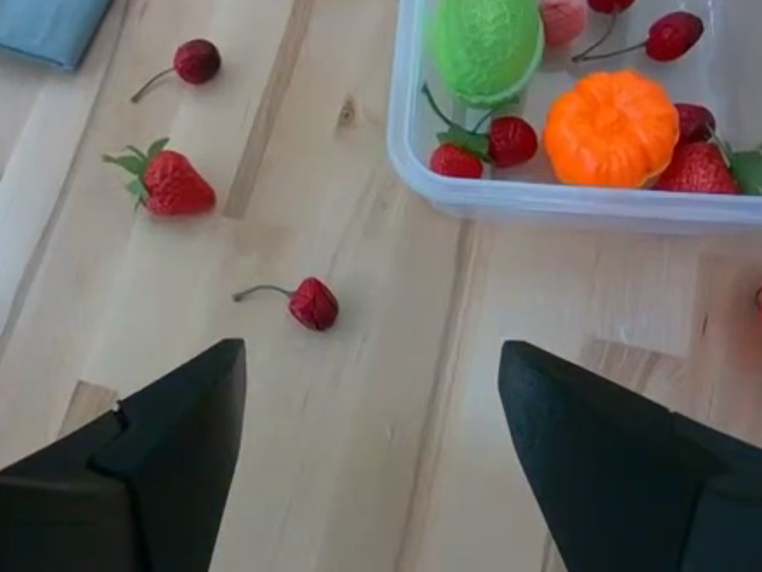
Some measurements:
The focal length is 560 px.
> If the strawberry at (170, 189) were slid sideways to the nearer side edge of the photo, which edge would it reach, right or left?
left
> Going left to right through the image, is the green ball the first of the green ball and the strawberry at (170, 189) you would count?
no
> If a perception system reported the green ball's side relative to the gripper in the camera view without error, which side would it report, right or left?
right
